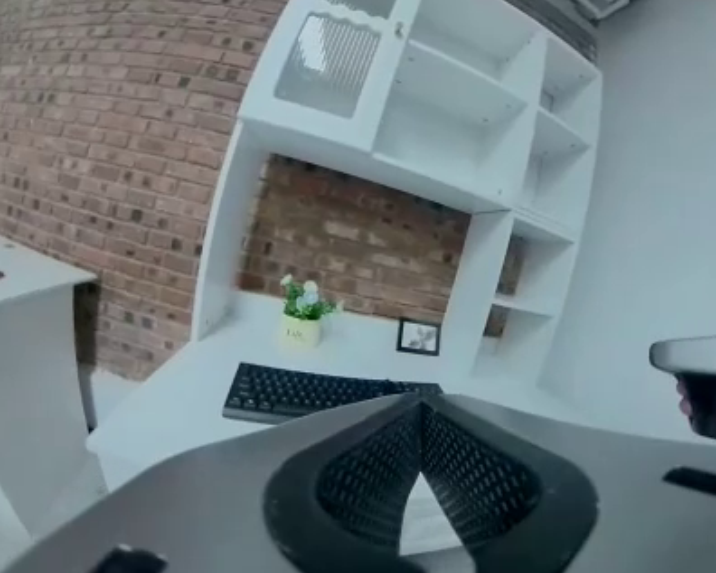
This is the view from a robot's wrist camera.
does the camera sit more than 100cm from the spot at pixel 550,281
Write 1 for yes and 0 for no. 0
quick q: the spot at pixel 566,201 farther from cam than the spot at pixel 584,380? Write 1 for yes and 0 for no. 0
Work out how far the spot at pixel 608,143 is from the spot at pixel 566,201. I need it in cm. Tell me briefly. roughly 57.9cm
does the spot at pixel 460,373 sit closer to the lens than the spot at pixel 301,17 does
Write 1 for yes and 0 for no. 0
